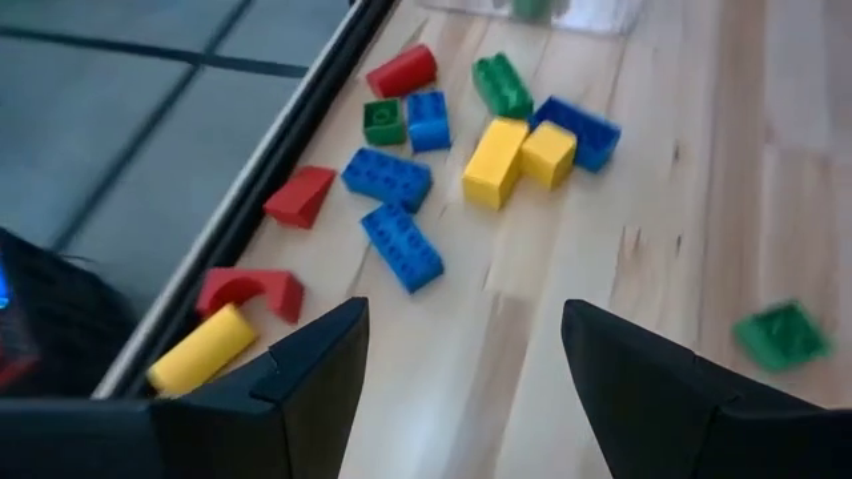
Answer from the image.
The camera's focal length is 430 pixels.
If the two objects switched spots, which would shift right in the camera's view, the red wedge-like block near <234, 285> or the green block near <501, 88>? Answer: the red wedge-like block
If x-coordinates increased from the right edge toward the left edge, would the red wedge-like block near <234, 285> have a higher x-coordinate than the green block near <501, 88>? Answer: yes
